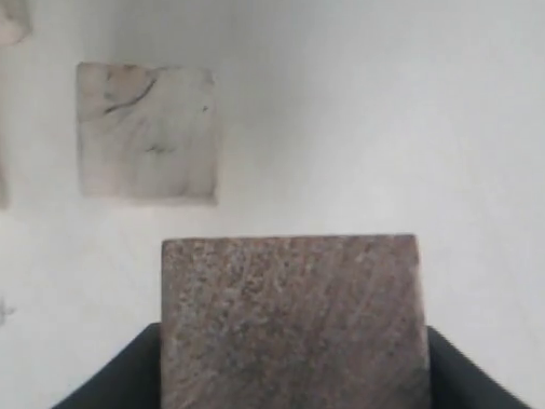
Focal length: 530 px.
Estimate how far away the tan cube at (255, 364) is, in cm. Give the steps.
True size ≈ 4.6 cm
Opposite edges: (161, 364), (428, 364)
Apparent size = 428 - 161 = 267 px
Depth = focal length × true size / apparent size = 530 × 4.6 / 267 = 9.1 cm
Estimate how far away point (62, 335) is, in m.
0.185
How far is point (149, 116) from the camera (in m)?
0.153
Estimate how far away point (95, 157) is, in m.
0.151
